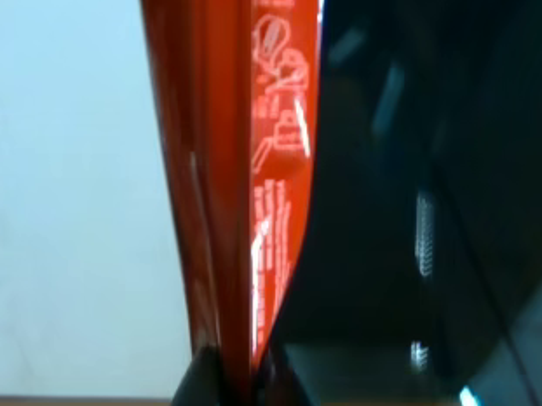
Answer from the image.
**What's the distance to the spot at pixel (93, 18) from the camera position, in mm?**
Around 401 mm.

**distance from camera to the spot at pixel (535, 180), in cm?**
Around 66.0 cm.

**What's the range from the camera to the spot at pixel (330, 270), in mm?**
Around 741 mm.

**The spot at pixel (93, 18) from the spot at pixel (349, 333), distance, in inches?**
Around 23.8 in.

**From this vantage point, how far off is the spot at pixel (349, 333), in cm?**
Around 84.7 cm.

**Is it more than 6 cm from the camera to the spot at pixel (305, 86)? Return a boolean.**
True

